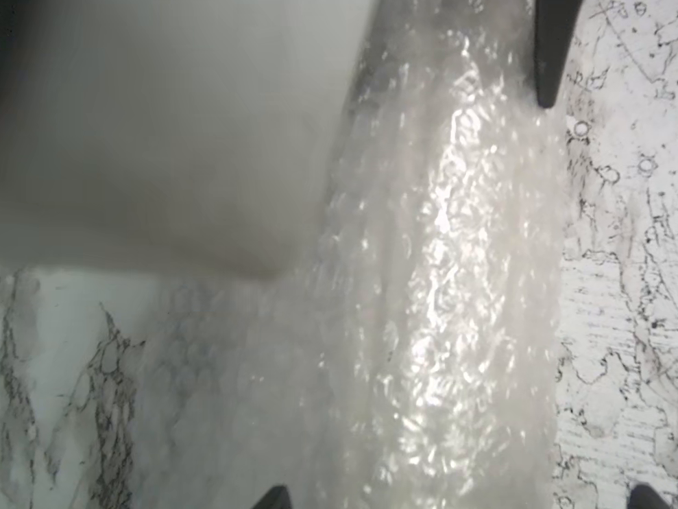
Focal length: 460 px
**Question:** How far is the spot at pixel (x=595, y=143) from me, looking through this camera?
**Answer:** ~5.9in

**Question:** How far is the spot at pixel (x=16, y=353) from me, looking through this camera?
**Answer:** ~9.2in

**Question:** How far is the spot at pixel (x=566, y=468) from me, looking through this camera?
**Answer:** ~5.7in

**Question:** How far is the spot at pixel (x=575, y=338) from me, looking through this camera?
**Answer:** ~5.8in

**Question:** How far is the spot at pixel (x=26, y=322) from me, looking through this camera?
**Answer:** ~9.2in

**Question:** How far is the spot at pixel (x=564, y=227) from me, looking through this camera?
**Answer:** ~6.0in

